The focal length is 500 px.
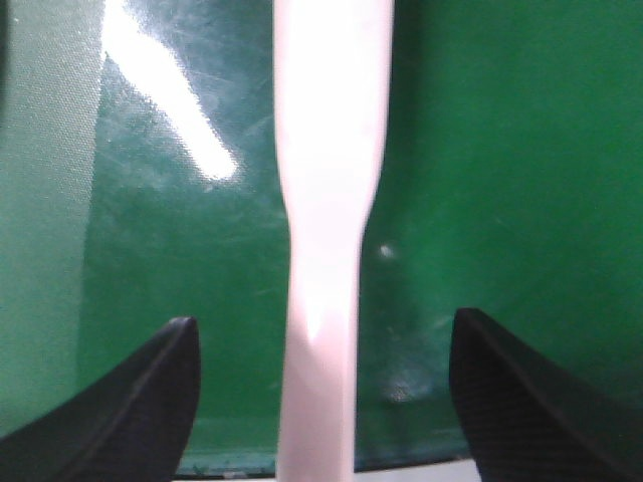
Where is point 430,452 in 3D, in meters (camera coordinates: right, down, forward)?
(0.049, 0.105, 0.230)

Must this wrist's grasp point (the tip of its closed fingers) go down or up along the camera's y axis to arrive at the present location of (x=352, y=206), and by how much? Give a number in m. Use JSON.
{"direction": "up", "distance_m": 0.036}

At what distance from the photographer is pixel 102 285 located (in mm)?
232

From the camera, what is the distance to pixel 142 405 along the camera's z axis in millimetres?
81

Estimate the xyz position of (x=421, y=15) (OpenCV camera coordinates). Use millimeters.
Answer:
(42, -88, 214)

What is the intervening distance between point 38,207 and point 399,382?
0.185 m

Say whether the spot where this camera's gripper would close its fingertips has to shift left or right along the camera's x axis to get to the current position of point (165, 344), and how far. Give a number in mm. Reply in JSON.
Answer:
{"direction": "left", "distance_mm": 31}

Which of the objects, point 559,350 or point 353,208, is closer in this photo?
point 353,208

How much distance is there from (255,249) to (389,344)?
7.7cm

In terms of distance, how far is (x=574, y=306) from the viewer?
0.749 feet

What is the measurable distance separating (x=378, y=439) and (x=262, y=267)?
9.8cm

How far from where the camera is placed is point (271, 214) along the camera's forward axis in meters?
0.226

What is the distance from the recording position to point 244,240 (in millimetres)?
228

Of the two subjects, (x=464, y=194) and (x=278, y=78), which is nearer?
(x=278, y=78)

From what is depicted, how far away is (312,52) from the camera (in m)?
0.162

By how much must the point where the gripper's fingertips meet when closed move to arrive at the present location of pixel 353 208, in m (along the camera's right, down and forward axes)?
(0.010, -0.035, 0.043)

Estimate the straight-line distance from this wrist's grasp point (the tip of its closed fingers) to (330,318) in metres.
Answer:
0.040

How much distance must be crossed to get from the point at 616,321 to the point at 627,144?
0.080 meters

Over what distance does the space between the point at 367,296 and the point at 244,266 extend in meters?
0.058

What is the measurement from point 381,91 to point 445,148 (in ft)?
0.223

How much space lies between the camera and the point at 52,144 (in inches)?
8.84

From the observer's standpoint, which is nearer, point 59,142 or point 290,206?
point 290,206

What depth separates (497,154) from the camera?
22.0cm

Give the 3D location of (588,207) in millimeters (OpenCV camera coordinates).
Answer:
(118, -7, 223)

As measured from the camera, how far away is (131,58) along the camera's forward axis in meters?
0.219
